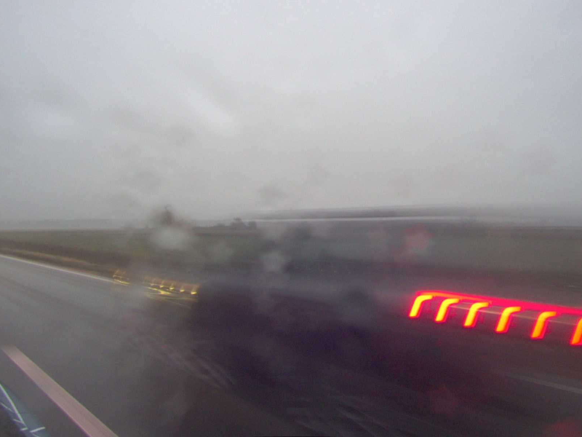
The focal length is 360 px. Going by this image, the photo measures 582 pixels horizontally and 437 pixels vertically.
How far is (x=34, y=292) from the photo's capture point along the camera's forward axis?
8647mm

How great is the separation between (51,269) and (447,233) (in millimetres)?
16073

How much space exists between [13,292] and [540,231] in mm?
10448

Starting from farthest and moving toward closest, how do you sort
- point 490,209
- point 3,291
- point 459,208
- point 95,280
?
point 95,280 > point 3,291 > point 459,208 > point 490,209

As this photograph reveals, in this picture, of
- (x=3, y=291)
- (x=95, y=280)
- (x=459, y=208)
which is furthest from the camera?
(x=95, y=280)

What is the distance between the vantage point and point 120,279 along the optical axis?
11894mm

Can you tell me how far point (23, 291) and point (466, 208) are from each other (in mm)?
9885

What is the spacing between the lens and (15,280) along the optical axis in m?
10.8

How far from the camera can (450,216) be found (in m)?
2.25

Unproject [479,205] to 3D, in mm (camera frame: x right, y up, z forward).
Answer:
(1063, 71, 2022)

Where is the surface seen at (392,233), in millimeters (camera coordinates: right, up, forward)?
(620, -89, 2200)

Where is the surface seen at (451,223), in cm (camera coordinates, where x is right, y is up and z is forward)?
(107, -3, 241)

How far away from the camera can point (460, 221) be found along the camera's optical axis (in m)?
2.02

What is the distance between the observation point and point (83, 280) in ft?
36.1

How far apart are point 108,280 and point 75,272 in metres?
3.03

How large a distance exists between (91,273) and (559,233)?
14.2 metres

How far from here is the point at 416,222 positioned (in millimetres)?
2136

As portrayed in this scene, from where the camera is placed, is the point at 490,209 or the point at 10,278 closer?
the point at 490,209

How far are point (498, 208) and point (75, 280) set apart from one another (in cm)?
1189

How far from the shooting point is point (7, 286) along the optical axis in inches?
377

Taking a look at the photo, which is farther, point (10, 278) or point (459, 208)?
point (10, 278)

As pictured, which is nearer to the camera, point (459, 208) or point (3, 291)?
point (459, 208)

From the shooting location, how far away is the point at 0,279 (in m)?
11.1
